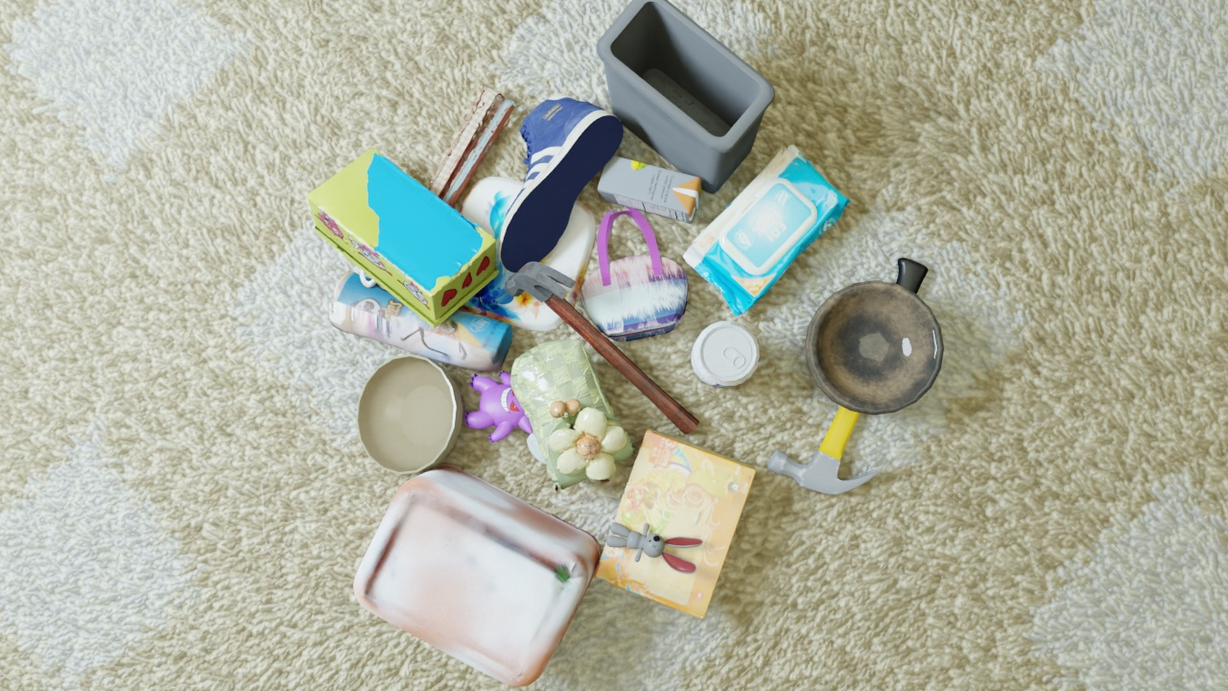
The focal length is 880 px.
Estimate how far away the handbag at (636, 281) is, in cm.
114.1
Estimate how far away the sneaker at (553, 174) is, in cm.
112.7
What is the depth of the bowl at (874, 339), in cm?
108.2
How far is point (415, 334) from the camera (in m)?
1.104
